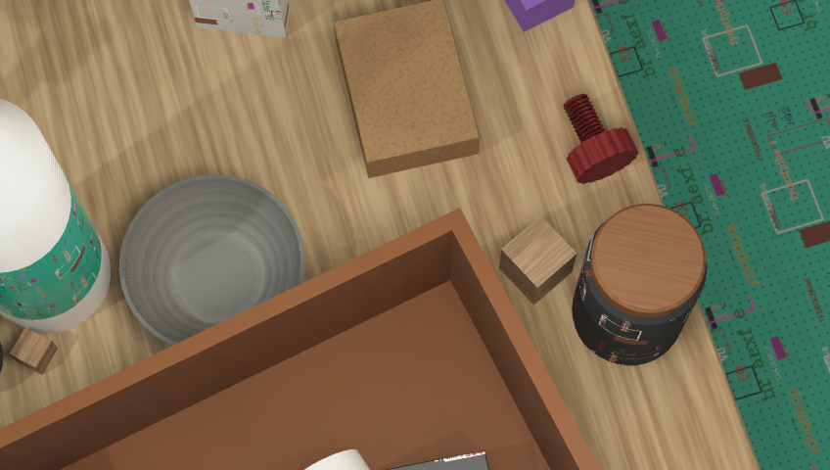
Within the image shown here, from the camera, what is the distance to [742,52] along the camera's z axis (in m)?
2.108

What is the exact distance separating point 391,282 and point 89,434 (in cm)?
22.3

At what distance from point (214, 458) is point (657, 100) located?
95.4 cm

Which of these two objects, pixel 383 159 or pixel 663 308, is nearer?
pixel 663 308

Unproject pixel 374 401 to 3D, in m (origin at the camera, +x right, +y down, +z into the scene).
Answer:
(-0.028, 0.115, 1.294)

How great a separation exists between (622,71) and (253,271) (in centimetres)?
87.9

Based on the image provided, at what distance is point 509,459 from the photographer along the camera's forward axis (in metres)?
1.282

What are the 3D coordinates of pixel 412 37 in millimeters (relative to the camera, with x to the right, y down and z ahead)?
(-2, -141, 1339)

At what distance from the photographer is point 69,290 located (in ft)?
4.093

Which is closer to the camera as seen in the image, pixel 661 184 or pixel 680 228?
pixel 680 228

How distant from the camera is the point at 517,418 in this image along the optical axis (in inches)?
50.79

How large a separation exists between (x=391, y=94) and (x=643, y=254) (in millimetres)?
243

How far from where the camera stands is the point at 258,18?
4.429ft

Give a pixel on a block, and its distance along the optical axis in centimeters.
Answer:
(33, 351), 128.7 centimeters

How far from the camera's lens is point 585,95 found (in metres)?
1.332

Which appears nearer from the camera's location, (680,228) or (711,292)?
(680,228)

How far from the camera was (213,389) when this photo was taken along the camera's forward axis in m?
1.283

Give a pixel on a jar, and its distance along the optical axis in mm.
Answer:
[638, 284], 1177 mm

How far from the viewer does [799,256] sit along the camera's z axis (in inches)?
80.17
